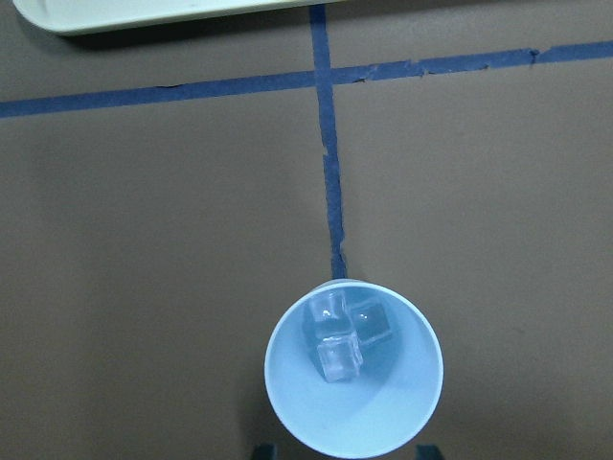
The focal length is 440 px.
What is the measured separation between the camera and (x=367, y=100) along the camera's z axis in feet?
0.878

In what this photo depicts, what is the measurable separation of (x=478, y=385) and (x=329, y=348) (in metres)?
0.095

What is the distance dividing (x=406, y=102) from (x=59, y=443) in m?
0.305

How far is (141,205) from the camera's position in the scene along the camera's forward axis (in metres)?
0.275

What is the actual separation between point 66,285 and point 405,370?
0.693 feet

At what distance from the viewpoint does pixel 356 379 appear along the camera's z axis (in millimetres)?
253

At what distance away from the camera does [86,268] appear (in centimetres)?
27.7

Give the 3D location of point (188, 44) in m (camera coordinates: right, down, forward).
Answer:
(-0.073, -0.112, 0.270)

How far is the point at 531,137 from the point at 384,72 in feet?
0.315

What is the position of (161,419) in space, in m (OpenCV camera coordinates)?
(-0.092, 0.120, 0.279)

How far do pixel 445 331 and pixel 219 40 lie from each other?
224 mm

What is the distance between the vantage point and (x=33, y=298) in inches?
10.99

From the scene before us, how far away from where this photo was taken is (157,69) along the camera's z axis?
0.890 ft

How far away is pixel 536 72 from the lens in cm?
26.4

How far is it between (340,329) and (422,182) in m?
0.101

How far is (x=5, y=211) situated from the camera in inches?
10.93

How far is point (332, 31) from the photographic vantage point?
26.7 cm

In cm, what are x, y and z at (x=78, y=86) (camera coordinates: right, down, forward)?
(-14.2, -8.8, 27.3)
